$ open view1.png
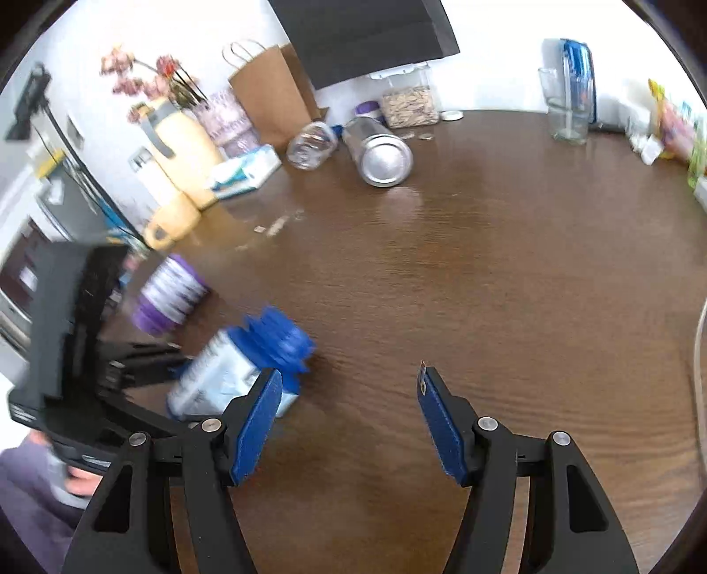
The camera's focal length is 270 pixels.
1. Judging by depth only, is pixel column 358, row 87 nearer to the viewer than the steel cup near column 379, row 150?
No
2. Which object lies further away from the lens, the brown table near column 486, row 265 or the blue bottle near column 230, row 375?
Between the brown table near column 486, row 265 and the blue bottle near column 230, row 375, the greater distance from the camera belongs to the brown table.
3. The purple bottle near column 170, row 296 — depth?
The distance between the lens and the purple bottle near column 170, row 296 is 24.7 cm.
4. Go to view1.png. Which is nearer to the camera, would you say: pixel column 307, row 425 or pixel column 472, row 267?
Between pixel column 307, row 425 and pixel column 472, row 267, the one more in the foreground is pixel column 307, row 425.
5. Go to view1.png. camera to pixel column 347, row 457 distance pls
The camera sees pixel column 347, row 457 at a depth of 13.5 cm.
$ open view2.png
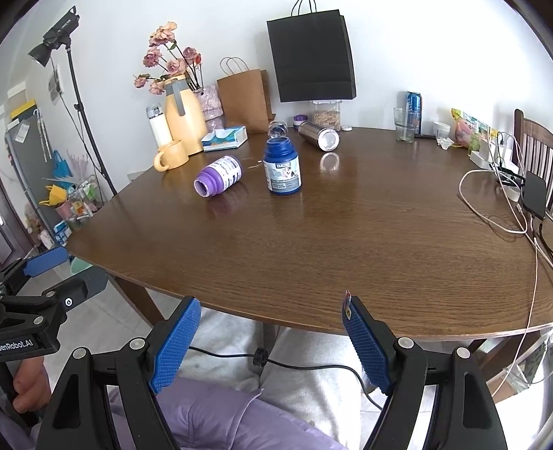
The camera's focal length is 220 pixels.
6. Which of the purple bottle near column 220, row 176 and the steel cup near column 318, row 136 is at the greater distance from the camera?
Of the pair the purple bottle near column 220, row 176 and the steel cup near column 318, row 136, the one farther out is the steel cup.
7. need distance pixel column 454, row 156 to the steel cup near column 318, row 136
The direct distance between pixel column 454, row 156 and the steel cup near column 318, row 136 works out to 41.4 cm.
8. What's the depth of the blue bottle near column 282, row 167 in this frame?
The depth of the blue bottle near column 282, row 167 is 35.8 cm.
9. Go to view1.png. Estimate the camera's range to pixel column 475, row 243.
Relative to the camera, pixel column 475, row 243 sits at a depth of 19.1 cm.
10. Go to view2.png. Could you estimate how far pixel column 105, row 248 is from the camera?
Looking through the camera, pixel column 105, row 248 is about 36.0 cm away.
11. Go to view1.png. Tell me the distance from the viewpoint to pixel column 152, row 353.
The distance between the lens and pixel column 152, row 353 is 15.7 cm.
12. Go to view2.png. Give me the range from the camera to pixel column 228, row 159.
The camera sees pixel column 228, row 159 at a depth of 42.8 cm.
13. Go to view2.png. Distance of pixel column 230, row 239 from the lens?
From the lens, pixel column 230, row 239 is about 31.9 cm away.
